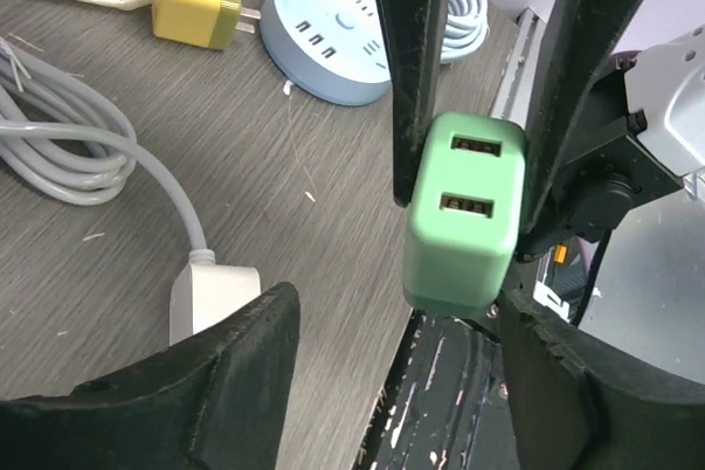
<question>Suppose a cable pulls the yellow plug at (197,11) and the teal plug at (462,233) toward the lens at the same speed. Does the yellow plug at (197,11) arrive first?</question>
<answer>No.</answer>
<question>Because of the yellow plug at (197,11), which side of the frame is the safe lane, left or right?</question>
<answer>Right.</answer>
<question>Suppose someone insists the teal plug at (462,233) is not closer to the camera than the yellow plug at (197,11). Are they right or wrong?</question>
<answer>Wrong.</answer>
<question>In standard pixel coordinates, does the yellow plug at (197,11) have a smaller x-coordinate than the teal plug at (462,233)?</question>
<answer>Yes.</answer>
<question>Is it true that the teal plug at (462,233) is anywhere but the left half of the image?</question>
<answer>Yes.</answer>
